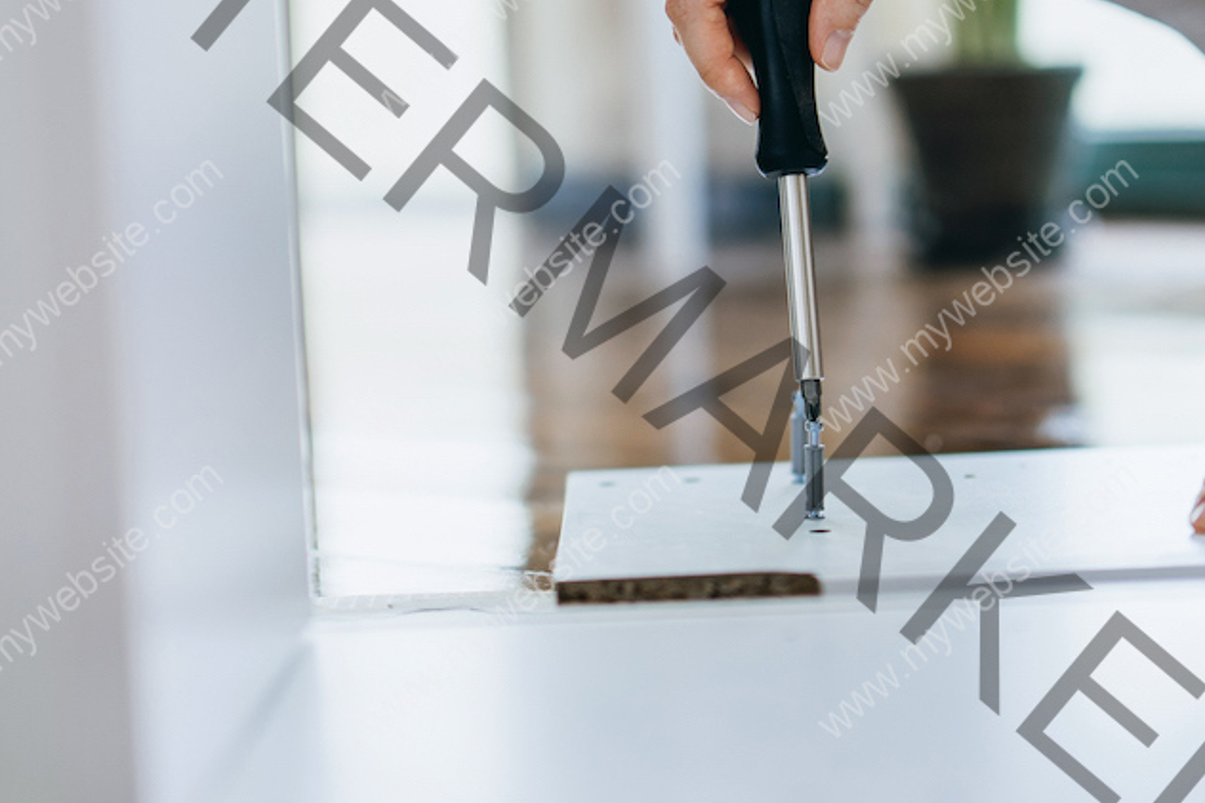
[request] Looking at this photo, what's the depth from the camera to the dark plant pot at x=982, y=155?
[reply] 137.6 cm
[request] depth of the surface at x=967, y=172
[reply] 138.2 cm
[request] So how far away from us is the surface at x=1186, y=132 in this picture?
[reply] 176.7 cm
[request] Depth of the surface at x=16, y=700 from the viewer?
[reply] 36.9 cm
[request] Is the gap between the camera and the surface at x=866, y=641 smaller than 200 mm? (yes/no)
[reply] no
